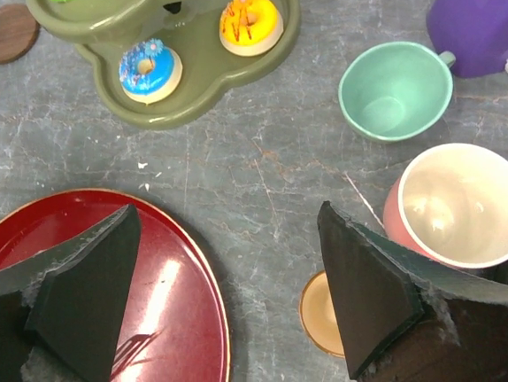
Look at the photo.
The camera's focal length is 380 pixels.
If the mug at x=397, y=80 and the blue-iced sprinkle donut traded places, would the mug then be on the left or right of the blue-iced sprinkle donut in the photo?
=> left
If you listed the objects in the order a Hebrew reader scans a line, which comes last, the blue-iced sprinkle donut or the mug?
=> the blue-iced sprinkle donut
